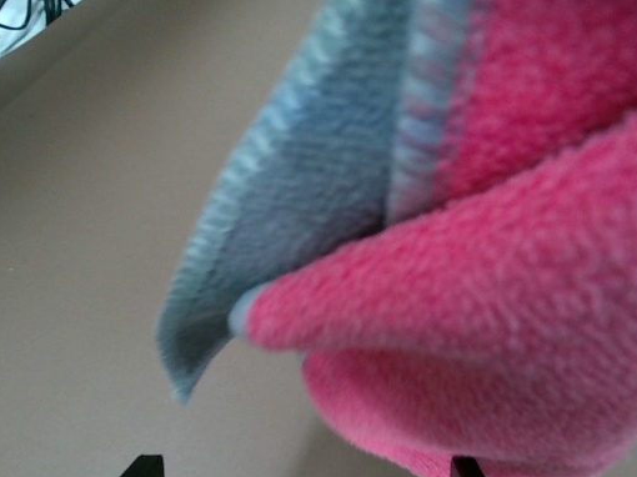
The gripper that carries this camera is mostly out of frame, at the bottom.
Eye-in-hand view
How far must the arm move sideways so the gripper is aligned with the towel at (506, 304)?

right 3.9 centimeters

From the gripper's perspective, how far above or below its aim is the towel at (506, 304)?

up 6.6 centimeters

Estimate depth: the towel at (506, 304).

8.3 centimeters

